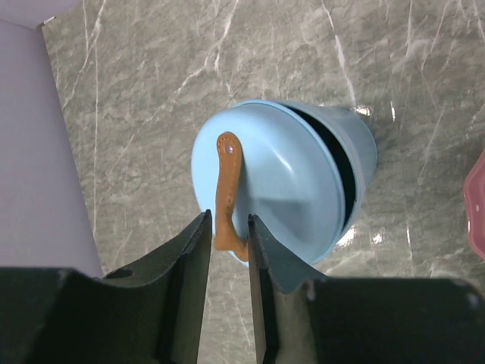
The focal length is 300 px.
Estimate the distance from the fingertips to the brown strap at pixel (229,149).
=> About 36 mm from the brown strap at pixel (229,149).
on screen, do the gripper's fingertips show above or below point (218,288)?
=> The gripper's fingertips appear above point (218,288) in the frame.
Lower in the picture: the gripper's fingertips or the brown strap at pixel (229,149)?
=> The gripper's fingertips are lower in the picture.
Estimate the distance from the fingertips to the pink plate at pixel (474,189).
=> About 227 mm from the pink plate at pixel (474,189).
